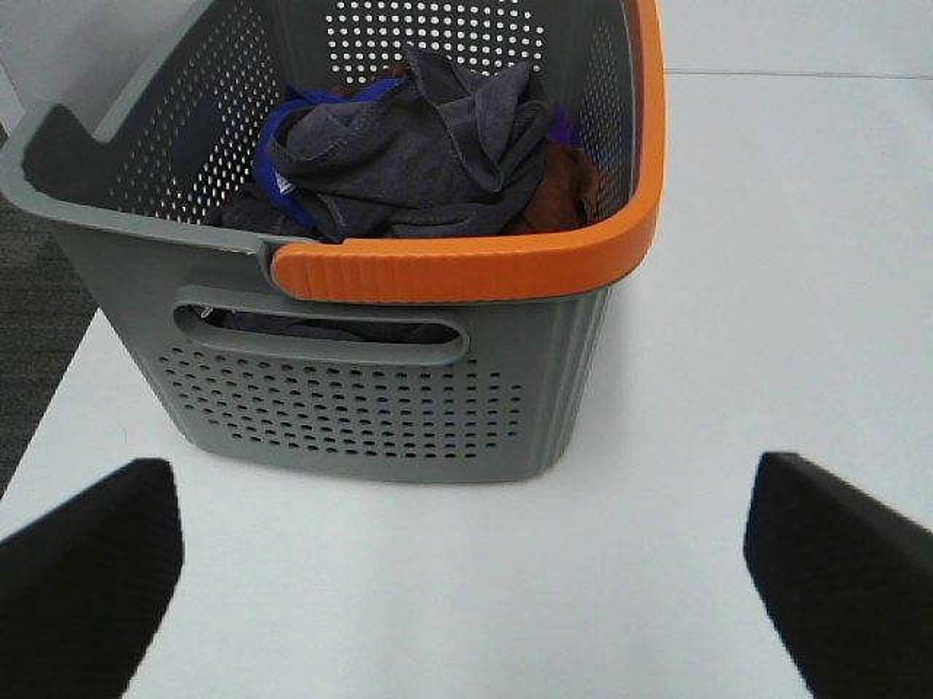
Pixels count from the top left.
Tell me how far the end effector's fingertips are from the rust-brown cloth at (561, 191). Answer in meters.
0.353 m
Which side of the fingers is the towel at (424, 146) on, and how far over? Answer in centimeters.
1.7 cm to the left
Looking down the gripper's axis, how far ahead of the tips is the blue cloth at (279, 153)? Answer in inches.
12.2 in
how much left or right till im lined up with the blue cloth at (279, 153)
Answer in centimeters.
9.9 cm to the left
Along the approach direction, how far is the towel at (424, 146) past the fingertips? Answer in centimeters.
31.0 cm
